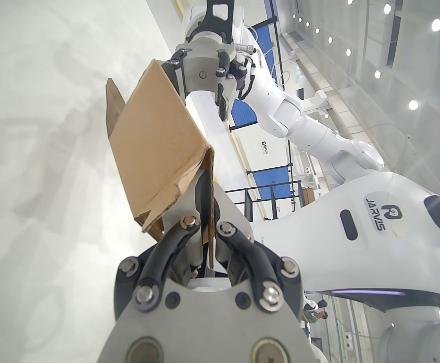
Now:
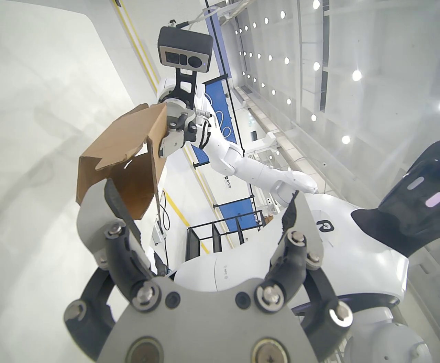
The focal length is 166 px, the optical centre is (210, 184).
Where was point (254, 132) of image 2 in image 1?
[301, 89]
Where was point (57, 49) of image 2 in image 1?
out of view
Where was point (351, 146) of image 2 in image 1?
[418, 113]
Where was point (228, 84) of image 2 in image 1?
[276, 29]
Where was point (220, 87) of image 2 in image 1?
[267, 33]
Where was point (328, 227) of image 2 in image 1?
[396, 213]
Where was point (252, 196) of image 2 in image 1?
[290, 164]
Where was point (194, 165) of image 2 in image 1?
[229, 128]
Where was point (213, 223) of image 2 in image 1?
[246, 190]
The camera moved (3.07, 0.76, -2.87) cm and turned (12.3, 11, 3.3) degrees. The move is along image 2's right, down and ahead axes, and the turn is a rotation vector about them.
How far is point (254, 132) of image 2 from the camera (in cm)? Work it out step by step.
In image 1: (301, 89)
Lens distortion: small
With the camera's turn undone = (301, 89) rotated by (-12.3, -11, -3.3) degrees = (253, 133)
Parallax in x = 253 − 254 = -1 px, too small to triangulate
Estimated depth ≈ 583.5 cm
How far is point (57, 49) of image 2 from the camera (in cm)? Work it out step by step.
In image 1: out of view, so can't triangulate
Estimated depth ≈ 31.6 cm
